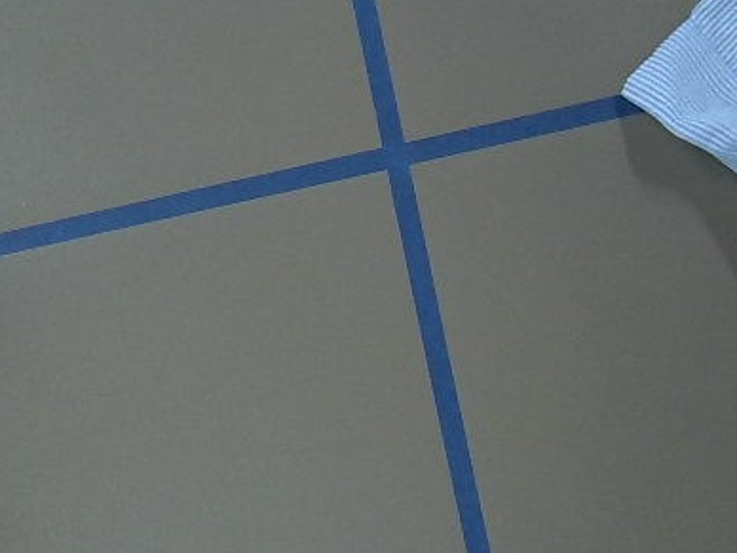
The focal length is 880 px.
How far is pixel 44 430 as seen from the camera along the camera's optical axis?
0.397 meters

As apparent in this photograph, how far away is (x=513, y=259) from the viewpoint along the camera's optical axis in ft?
1.241

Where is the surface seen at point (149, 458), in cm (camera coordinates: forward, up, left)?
(39.2, -8.0, 9.6)

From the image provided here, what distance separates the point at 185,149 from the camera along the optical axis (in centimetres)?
39.4

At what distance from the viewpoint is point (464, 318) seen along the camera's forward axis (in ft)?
1.246

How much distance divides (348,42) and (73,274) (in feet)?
0.522

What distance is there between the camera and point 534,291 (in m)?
0.377

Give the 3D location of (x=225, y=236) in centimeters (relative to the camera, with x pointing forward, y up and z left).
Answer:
(39.1, 1.8, 6.3)

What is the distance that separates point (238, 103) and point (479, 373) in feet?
0.520

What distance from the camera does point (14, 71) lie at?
402mm

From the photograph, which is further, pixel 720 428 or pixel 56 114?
pixel 56 114

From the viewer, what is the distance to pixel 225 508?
38.8cm

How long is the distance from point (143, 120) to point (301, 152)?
0.237 ft

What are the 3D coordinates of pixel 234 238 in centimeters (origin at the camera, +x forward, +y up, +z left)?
(39.0, 1.7, 5.9)

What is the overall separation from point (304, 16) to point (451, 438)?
0.640 feet

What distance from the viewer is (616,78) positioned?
1.235 ft

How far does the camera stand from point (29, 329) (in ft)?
1.307

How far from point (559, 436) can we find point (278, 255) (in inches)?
5.67

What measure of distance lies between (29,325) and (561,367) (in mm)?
234
